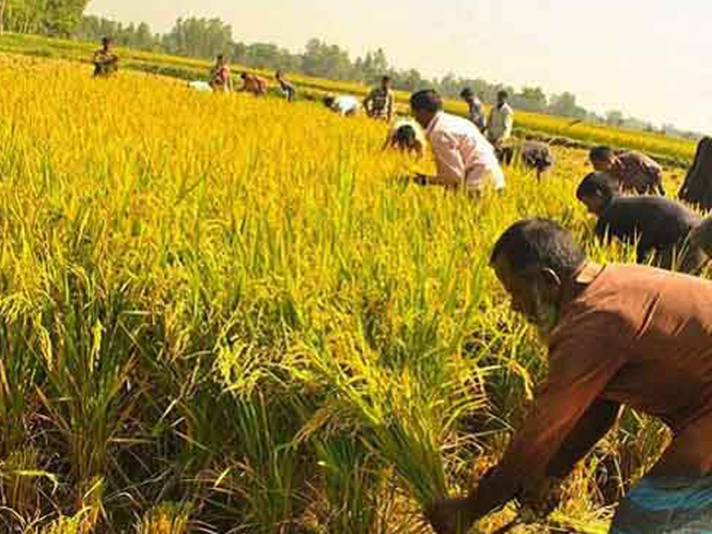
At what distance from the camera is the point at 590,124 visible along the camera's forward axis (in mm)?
43364

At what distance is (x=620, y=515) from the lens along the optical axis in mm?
1911

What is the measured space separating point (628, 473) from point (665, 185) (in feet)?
43.1

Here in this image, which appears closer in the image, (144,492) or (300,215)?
(144,492)

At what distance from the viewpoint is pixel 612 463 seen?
9.08 feet

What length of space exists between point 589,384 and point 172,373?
49.4 inches

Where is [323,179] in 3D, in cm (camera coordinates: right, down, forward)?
(-19, -53, 450)

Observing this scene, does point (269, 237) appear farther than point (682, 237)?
No

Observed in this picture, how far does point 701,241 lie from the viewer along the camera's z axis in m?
2.82

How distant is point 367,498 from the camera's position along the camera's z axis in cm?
206

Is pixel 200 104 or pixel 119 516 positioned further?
pixel 200 104

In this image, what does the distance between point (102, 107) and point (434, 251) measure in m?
5.23

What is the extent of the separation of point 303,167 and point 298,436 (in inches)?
128

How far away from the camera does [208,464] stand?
7.30 ft

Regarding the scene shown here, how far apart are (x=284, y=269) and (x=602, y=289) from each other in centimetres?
106

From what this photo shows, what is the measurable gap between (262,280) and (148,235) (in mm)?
584

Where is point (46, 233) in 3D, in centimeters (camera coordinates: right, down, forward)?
(-110, -12, 266)

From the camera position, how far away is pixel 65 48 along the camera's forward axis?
41481mm

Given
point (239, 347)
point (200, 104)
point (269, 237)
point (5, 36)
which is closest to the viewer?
point (239, 347)

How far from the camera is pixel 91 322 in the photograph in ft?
7.58

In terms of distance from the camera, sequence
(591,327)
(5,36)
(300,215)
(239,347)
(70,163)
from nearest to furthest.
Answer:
1. (591,327)
2. (239,347)
3. (300,215)
4. (70,163)
5. (5,36)

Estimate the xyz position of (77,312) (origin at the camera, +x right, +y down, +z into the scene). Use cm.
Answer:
(-88, 14, 237)

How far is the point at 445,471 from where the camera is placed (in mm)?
2109
